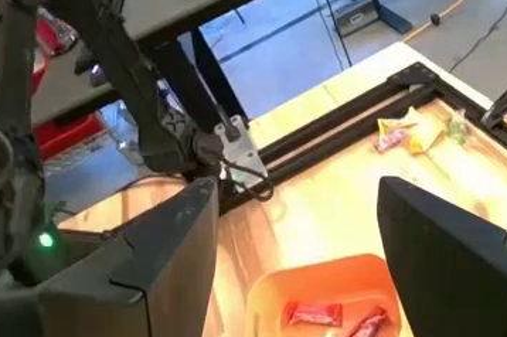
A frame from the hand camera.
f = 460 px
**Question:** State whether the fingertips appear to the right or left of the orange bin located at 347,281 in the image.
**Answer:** left

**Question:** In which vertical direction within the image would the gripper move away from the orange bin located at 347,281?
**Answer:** up

